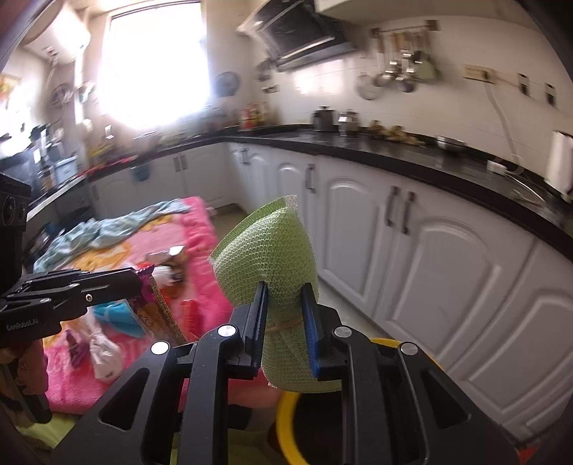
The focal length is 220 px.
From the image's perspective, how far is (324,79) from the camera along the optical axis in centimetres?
125.4

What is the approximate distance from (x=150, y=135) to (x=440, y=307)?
6.833ft

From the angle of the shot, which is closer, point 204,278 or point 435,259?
point 204,278

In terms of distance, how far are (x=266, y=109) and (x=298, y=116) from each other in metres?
0.463

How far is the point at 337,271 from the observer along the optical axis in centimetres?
94.6

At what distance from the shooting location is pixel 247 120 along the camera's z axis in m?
1.897

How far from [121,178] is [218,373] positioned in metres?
1.921

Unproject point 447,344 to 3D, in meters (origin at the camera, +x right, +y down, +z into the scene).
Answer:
(0.518, 0.344, 0.490)

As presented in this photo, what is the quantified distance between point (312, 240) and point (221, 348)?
99.2 cm

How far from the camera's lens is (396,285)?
652 mm

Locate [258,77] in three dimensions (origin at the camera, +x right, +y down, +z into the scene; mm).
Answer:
(-279, -1726, 1923)

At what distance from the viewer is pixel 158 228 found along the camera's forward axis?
2.110 feet

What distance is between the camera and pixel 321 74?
1257 mm

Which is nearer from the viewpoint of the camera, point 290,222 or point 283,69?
point 290,222

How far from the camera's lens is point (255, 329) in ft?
0.277

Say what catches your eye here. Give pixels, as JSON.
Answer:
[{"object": "green mesh scrubber", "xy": [266, 258]}]

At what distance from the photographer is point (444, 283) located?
48.0cm

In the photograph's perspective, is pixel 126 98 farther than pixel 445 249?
Yes
